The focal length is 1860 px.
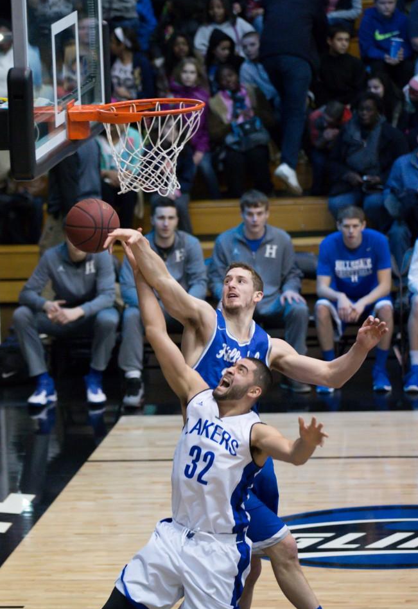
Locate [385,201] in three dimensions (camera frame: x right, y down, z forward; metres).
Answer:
(1.56, -0.91, 16.44)

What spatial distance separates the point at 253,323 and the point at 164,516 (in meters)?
2.58

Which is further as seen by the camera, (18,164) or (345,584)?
(345,584)

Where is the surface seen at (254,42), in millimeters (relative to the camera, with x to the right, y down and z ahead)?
(454, -2604, 18531)

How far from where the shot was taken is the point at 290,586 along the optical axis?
24.2 feet

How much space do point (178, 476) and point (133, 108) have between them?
3.03 m

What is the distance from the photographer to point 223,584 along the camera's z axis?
21.8ft

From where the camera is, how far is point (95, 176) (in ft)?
51.9

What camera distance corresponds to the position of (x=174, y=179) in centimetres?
887

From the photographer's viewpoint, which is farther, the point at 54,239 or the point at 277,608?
the point at 54,239

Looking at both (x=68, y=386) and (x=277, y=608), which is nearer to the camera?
(x=277, y=608)

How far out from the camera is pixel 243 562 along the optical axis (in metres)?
6.80

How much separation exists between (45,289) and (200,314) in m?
8.30

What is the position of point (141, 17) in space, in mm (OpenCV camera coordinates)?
(-701, -2980, 19360)

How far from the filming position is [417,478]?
37.5ft

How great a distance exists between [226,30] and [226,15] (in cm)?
18

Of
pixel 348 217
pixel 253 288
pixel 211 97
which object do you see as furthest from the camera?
pixel 211 97

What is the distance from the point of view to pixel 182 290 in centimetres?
786

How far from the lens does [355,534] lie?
999 centimetres

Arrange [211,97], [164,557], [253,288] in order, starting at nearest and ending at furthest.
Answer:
[164,557], [253,288], [211,97]

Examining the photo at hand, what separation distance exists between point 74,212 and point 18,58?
1.18m

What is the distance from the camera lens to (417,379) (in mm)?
14748

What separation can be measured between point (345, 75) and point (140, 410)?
545cm
